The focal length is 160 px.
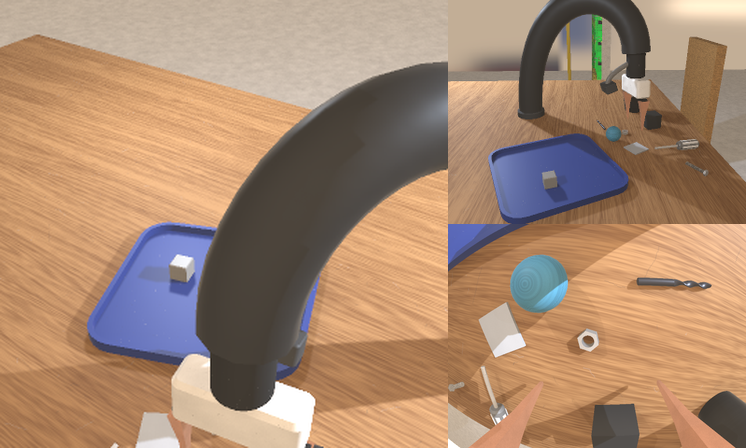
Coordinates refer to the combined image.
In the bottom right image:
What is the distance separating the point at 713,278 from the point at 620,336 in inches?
4.19

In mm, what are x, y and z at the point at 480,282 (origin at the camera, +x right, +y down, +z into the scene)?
(-123, -56, 125)

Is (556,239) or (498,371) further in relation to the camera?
(498,371)

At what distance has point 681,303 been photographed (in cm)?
12.1

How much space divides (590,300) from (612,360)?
0.190 feet

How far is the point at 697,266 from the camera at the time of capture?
0.357 feet

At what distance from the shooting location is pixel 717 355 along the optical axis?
13.3cm

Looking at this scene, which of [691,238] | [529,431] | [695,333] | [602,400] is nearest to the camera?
[691,238]

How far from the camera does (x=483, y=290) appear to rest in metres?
0.128

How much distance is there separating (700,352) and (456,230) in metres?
0.316

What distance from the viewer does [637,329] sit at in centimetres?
13.1

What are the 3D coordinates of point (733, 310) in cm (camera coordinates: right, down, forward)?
(14.3, -2.7, 11.7)

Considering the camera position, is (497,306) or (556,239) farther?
(497,306)

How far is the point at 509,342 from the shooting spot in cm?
14.0

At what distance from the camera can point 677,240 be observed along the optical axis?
4.08 inches

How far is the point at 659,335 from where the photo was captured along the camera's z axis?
131 mm

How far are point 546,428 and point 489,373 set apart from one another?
106 millimetres

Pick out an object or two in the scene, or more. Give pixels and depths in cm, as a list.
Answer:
- screwdriver (497, 408): 16.0 cm
- tile (501, 331): 13.7 cm
- cube (615, 426): 12.7 cm
- cup (726, 418): 10.9 cm
- ball (539, 284): 8.4 cm
- bolt (455, 386): 16.6 cm
